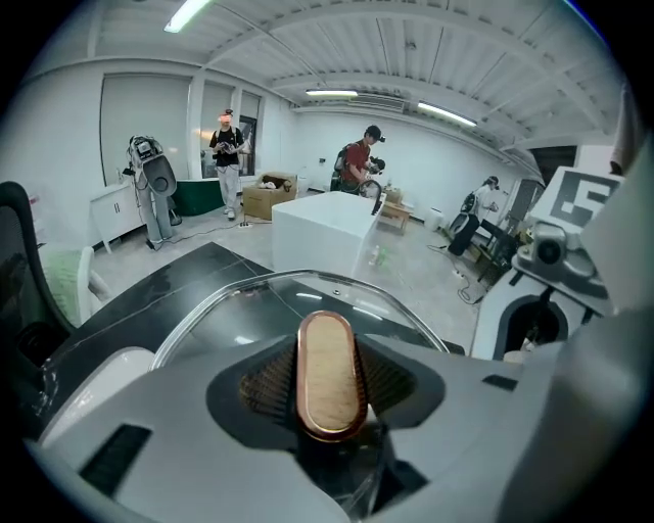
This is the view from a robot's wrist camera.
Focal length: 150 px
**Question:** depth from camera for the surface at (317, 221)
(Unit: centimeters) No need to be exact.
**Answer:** around 100 cm

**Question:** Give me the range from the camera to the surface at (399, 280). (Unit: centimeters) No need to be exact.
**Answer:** around 157 cm

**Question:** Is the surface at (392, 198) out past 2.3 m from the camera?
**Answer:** yes

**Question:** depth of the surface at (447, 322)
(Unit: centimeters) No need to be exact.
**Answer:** around 115 cm

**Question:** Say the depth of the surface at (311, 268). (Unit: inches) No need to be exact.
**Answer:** around 47 in

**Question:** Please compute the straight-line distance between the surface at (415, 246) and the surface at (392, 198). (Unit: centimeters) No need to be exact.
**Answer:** around 167 cm

